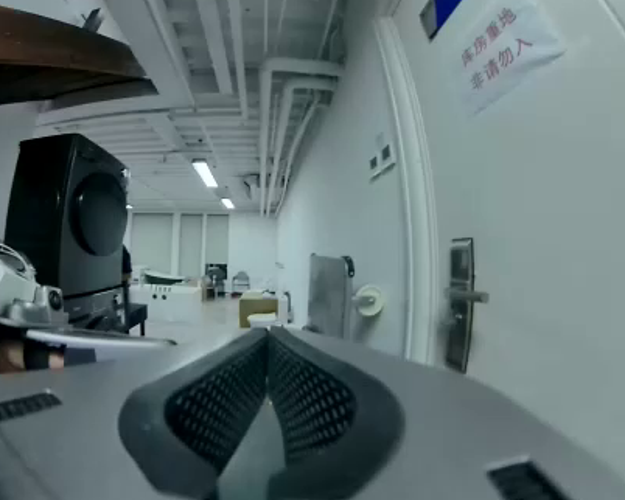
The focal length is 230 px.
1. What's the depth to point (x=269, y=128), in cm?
~191.1 centimeters
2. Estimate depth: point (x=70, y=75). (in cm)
~81.7 centimeters
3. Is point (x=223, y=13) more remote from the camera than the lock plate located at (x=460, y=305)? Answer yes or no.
yes
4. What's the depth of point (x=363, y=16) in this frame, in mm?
~861 millimeters
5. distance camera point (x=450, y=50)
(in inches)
~18.7 inches
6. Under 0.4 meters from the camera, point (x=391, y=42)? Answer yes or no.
no
